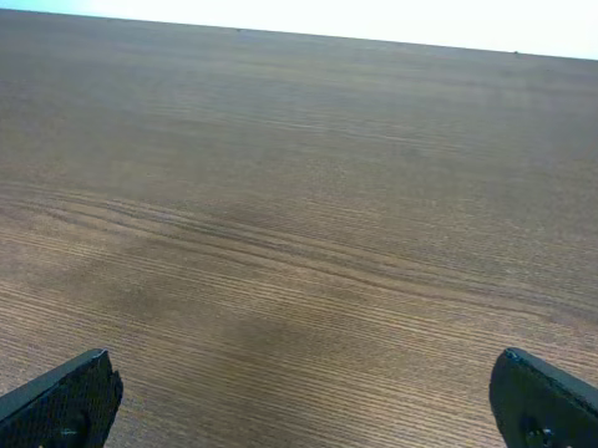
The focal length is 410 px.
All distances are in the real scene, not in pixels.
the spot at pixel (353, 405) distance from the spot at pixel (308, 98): 33.2 cm
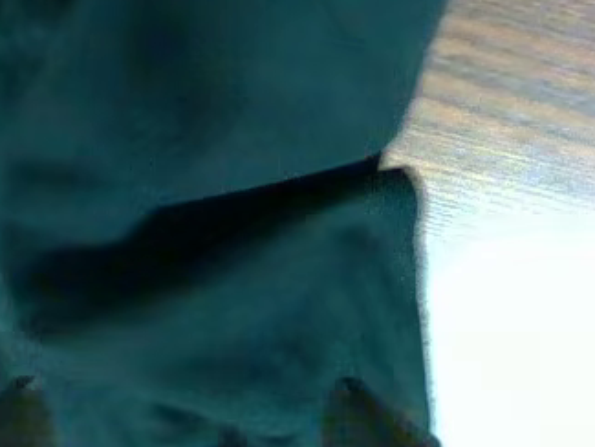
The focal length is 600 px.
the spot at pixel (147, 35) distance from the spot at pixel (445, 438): 19.5 cm
